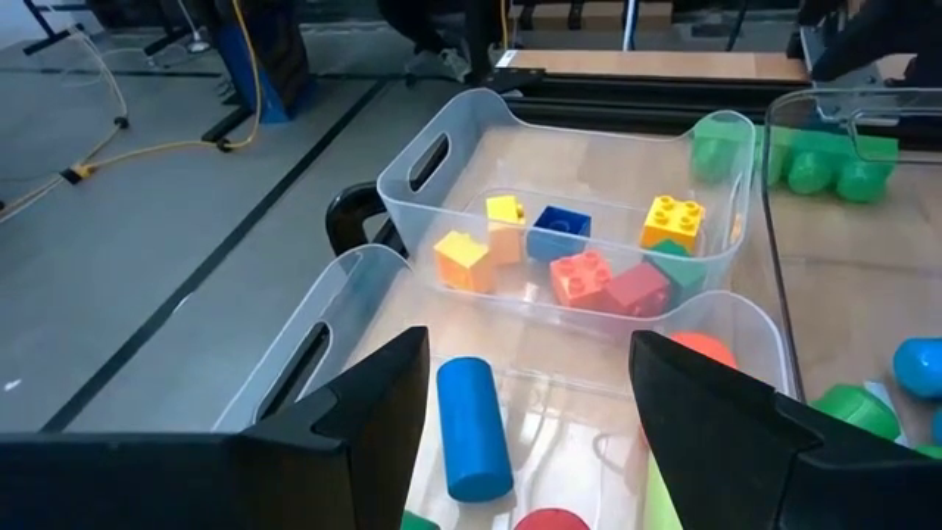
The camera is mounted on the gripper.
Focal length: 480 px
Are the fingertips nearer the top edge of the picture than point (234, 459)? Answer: Yes.
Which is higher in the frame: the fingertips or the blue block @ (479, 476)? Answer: In the frame, the fingertips appear higher than the blue block @ (479, 476).
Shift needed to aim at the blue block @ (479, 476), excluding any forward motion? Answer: The end effector points straight at the blue block @ (479, 476) after shifting 0.9 cm to the left and 10.0 cm down.
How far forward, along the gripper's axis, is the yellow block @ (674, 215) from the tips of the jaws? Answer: The gripper's remaining advance to be level with the yellow block @ (674, 215) is 20.9 cm.
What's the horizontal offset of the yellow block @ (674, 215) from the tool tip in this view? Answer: With respect to the gripper tips, the lateral displacement of the yellow block @ (674, 215) is 12.0 cm to the right.
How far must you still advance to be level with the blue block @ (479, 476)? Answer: The remaining forward travel before the fingers are even with the blue block @ (479, 476) is 6.8 cm.
